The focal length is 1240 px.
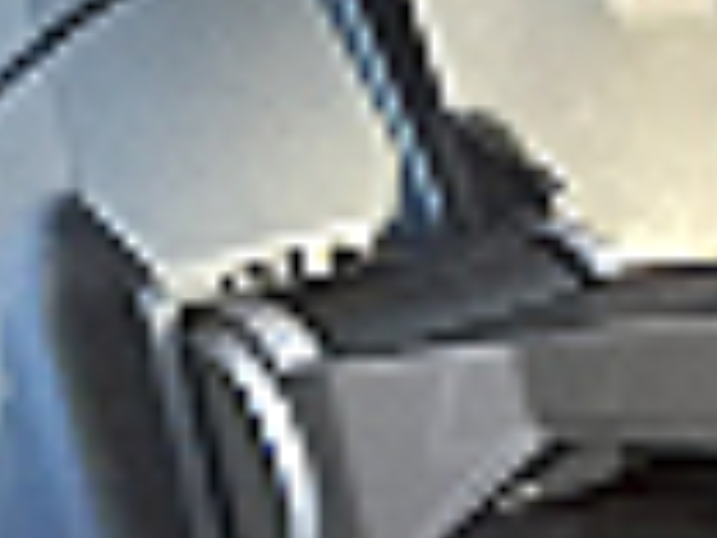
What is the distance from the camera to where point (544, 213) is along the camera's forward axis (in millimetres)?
596

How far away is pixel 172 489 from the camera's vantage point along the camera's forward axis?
17.79 inches

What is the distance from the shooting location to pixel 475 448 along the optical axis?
37.1 centimetres

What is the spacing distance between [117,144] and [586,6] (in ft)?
0.883

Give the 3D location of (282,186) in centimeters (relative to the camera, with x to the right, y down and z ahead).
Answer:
(-3.5, -3.7, 56.1)

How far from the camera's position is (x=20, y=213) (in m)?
0.453

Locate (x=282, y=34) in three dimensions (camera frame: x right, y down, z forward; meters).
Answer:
(-0.036, -0.109, 0.581)

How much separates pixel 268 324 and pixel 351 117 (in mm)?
179

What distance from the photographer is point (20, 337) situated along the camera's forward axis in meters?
0.438

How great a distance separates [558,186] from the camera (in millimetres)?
607

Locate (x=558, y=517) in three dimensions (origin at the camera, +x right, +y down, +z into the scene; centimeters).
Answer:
(6.1, 7.7, 38.6)

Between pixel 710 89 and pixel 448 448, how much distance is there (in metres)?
0.382

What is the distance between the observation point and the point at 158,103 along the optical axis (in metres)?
0.536

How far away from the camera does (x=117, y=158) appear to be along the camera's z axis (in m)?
0.518

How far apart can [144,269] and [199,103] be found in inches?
4.60

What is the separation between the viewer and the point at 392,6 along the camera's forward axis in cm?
59.9
